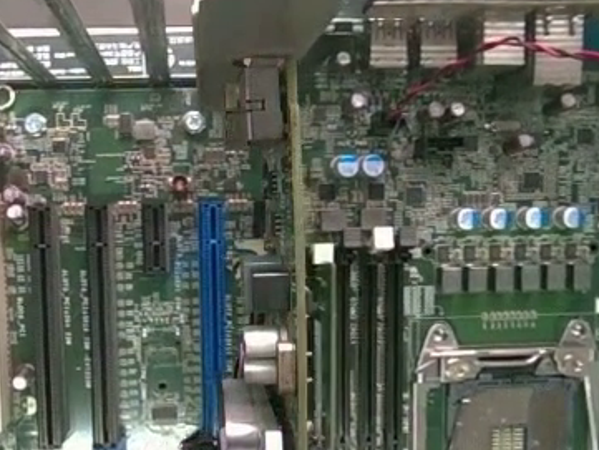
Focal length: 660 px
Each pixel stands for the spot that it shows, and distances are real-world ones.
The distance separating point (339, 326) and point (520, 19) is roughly 12 cm.
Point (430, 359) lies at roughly 26 cm from the camera.
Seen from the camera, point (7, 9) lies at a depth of 15 cm.
